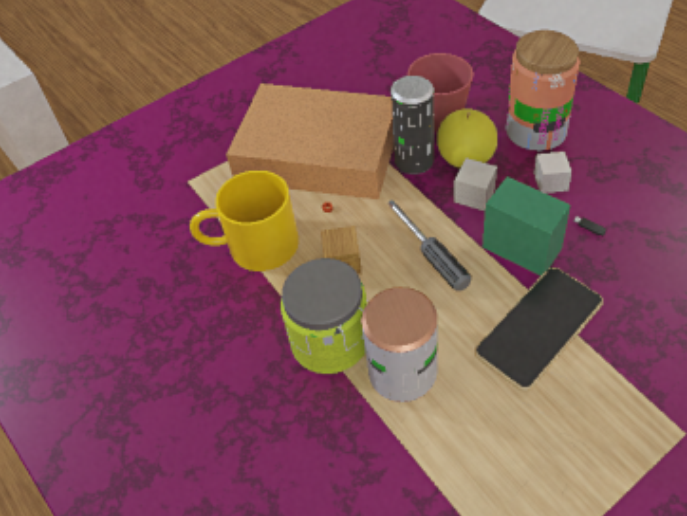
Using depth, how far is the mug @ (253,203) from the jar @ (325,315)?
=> 24.5 centimetres.
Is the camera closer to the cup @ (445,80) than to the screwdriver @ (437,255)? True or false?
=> False.
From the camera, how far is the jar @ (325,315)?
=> 75.4 centimetres.
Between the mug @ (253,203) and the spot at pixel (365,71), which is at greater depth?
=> The spot at pixel (365,71).
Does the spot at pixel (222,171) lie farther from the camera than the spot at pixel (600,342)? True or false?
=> True.
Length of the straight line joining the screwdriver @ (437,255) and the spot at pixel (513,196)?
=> 11.3 centimetres.
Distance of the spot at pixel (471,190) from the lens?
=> 92.9 centimetres.
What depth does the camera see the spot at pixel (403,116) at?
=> 91.3 centimetres.
